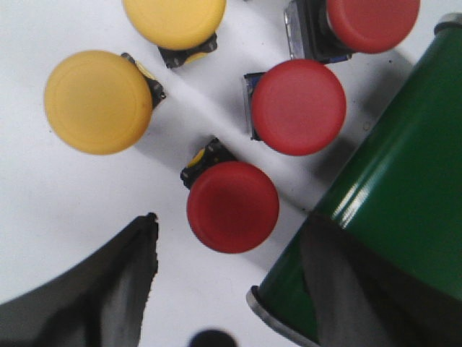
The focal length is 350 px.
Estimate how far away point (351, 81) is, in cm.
21.8
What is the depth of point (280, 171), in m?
0.22
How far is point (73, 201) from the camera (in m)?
0.21
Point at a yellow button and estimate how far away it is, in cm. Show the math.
Position in the image: (98, 101)
Opposite edges: (45, 102), (151, 102)
Span in the image = 151 − 45 = 106 px
True span ≈ 3.8 cm
Depth = focal length × true span / span in the image = 350 × 3.8 / 106 = 12.5 cm
